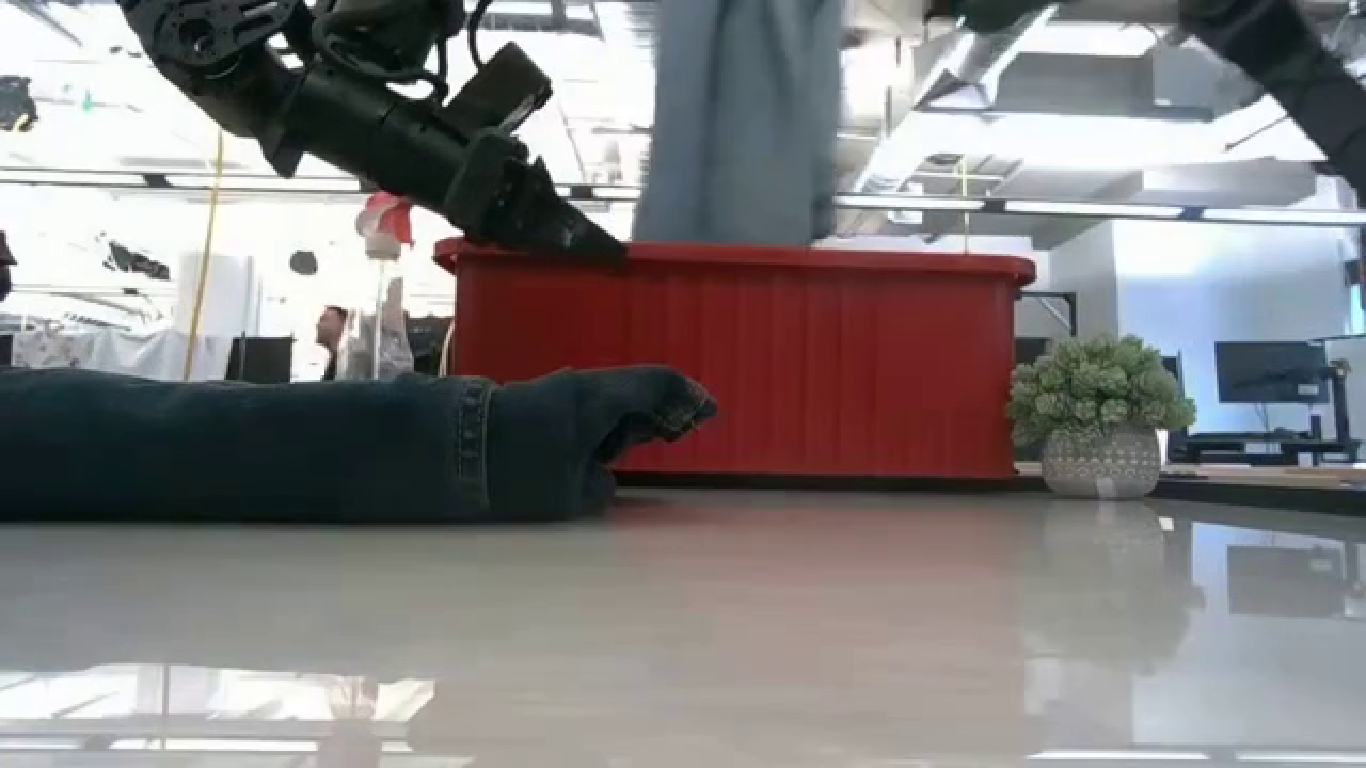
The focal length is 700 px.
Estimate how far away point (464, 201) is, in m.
0.352
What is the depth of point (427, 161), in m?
0.406
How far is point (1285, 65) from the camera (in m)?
0.465
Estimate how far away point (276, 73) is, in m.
0.406
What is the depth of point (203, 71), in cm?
38.2
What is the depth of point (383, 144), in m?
0.401
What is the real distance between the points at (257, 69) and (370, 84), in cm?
5.9
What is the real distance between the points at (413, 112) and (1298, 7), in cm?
56.8
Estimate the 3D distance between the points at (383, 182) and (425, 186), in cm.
2.4
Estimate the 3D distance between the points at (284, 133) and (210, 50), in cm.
5.1
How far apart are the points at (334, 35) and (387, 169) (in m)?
0.085
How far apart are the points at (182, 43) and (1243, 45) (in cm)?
66.1
